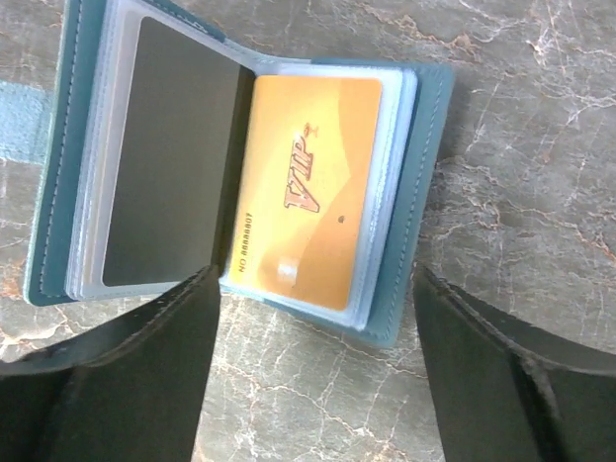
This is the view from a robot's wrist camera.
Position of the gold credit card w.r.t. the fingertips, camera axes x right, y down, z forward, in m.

(-0.001, -0.058, 0.009)

